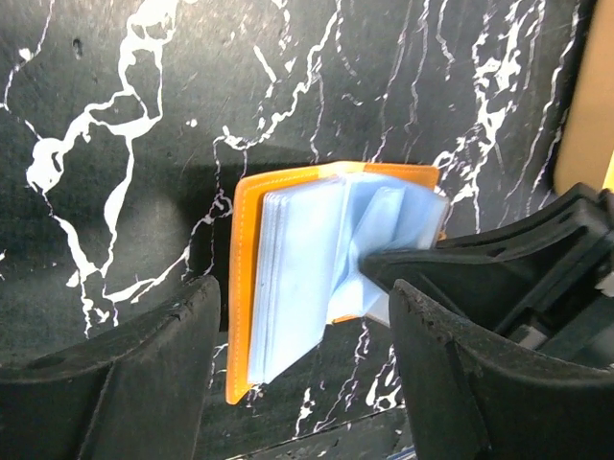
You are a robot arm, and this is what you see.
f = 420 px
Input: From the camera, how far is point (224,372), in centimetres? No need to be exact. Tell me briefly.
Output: It's 24 cm away.
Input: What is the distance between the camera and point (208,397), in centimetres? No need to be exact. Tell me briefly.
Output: About 24 cm.
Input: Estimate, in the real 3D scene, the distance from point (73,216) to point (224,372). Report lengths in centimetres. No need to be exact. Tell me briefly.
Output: ~12 cm
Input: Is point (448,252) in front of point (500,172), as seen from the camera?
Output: yes
